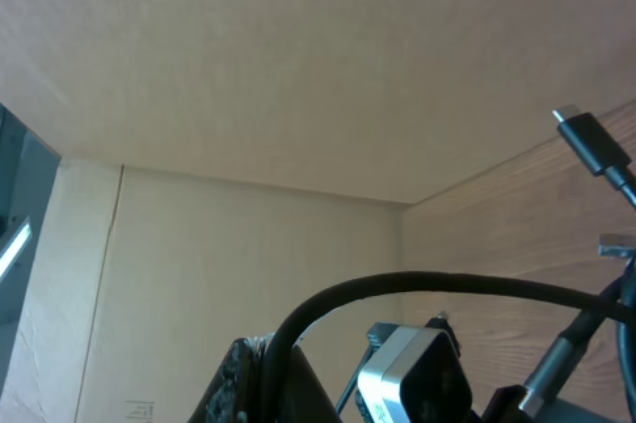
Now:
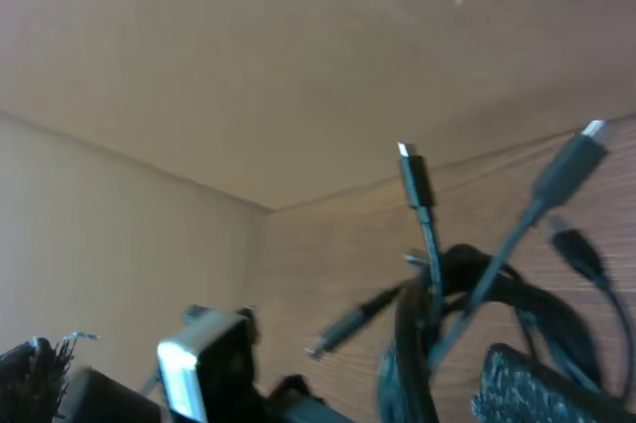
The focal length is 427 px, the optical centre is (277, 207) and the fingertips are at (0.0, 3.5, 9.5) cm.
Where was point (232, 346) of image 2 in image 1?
[438, 365]
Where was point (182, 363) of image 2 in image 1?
[384, 393]
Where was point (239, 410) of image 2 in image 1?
out of view
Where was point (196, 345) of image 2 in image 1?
[395, 371]
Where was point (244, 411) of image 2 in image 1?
out of view
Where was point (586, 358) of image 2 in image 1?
out of view
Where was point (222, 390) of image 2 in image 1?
[436, 421]
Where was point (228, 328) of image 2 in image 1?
[427, 345]
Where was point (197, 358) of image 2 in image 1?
[400, 385]
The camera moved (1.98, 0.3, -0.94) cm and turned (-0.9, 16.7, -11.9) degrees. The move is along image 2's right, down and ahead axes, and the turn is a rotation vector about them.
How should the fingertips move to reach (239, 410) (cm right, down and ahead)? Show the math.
Match in image 1: out of view, so can't triangulate
Depth ≈ 21.7 cm
Right of the camera = (x − centre x) × depth / focal length = (239 − 277) × 21.7 / 427 = -1.9 cm
Down from the camera = (y − centre y) × depth / focal length = (410 − 207) × 21.7 / 427 = 10.3 cm
Offset = (right, down, depth) − fingertips = (-1.9, 10.3, 21.7) − (0.0, 3.5, 9.5) = (-1.9, 6.8, 12.2) cm
Between the fingers? no
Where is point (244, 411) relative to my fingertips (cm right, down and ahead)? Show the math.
Match in image 1: out of view, so can't triangulate
Depth ≈ 21.9 cm
Right of the camera = (x − centre x) × depth / focal length = (244 − 277) × 21.9 / 427 = -1.7 cm
Down from the camera = (y − centre y) × depth / focal length = (411 − 207) × 21.9 / 427 = 10.5 cm
Offset = (right, down, depth) − fingertips = (-1.7, 10.5, 21.9) − (0.0, 3.5, 9.5) = (-1.7, 7.0, 12.4) cm
Between the fingers? no
